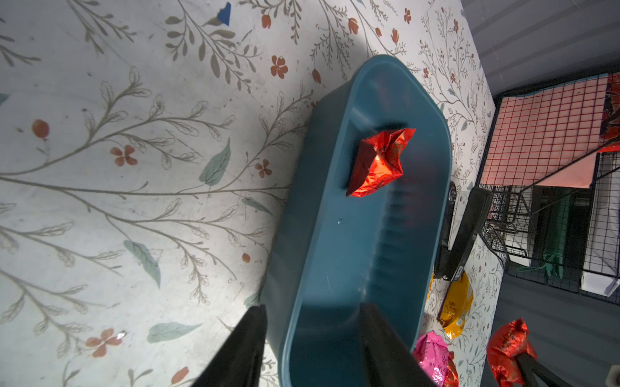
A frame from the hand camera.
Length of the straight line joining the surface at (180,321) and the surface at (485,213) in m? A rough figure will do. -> 0.41
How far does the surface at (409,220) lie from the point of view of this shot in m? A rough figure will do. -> 0.25
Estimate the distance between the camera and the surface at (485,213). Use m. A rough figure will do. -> 0.34
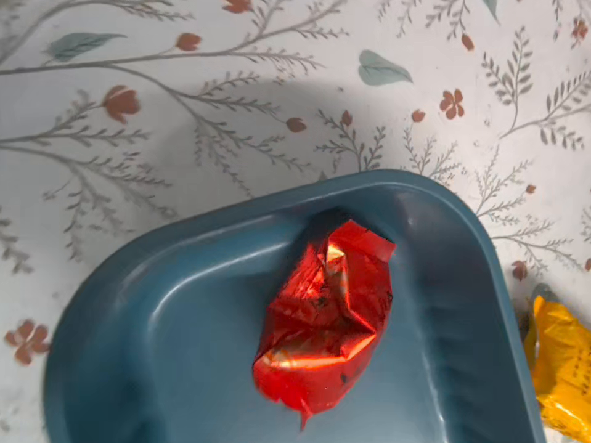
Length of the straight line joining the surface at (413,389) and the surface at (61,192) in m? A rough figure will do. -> 0.19
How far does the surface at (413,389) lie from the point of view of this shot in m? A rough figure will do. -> 0.21
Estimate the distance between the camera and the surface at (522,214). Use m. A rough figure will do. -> 0.23
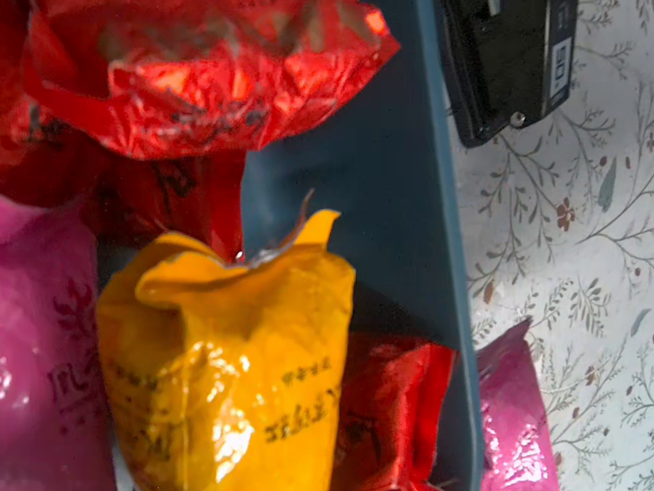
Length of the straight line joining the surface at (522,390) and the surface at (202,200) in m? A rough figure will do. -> 0.16
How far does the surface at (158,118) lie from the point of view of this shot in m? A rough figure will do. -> 0.09
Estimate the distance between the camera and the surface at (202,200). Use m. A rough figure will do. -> 0.11
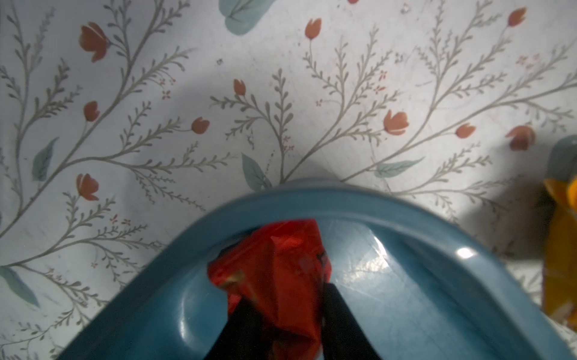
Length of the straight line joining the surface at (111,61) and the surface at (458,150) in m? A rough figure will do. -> 0.18
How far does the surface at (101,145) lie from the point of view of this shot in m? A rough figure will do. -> 0.11
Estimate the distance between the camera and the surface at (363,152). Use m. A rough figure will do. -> 0.10
